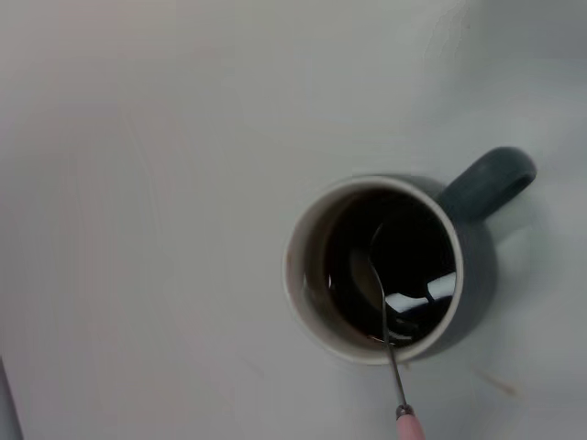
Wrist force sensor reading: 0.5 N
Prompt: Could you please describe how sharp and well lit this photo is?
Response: The photo is rather dim and slightly blurry.

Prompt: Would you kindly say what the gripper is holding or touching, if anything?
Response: No gripper is clearly visible in the photo, so I can't tell whether it is holding or touching anything.

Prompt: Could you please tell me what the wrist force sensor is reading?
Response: The wrist force sensor is reading 0.5 N.

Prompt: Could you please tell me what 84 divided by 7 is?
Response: 12

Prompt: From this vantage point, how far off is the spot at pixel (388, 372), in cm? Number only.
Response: 31.7

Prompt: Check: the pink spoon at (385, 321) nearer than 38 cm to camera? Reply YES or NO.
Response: YES

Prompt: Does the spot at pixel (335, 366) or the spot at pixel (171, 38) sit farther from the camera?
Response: spot at pixel (171, 38)

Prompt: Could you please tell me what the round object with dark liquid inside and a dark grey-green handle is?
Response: A mug

